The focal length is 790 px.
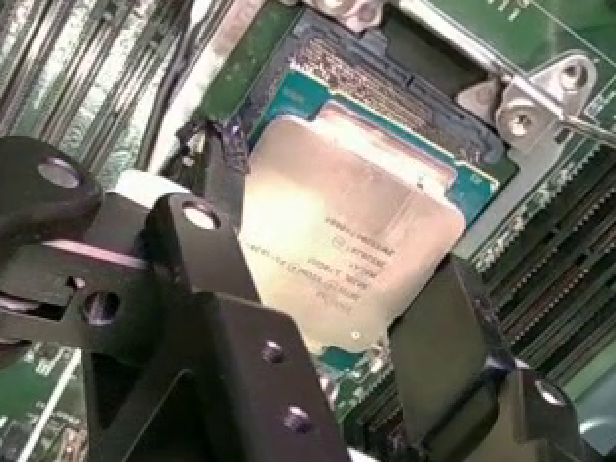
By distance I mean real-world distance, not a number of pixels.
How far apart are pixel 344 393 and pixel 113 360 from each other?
0.107m

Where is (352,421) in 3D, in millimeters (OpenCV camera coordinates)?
(12, 51, 206)

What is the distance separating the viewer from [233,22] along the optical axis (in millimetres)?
158

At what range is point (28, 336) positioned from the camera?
0.327 feet

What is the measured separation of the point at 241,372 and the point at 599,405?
0.150 meters

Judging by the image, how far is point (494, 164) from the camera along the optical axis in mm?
174

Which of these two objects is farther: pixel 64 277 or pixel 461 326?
pixel 461 326

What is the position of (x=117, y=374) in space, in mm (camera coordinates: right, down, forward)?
(-26, 20, 106)

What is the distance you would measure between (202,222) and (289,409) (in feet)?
0.130

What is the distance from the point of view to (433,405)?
0.133 m

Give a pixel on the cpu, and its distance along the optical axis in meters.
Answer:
[362,231], 0.146 meters

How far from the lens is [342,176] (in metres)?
0.141

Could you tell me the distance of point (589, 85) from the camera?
16.5 cm

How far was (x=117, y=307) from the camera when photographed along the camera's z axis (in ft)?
0.343

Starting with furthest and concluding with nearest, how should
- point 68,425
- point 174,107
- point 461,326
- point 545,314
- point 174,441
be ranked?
point 68,425, point 545,314, point 174,107, point 461,326, point 174,441

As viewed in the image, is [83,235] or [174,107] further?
[174,107]

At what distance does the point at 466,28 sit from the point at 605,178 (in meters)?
0.045

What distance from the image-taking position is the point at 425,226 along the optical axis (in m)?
0.147
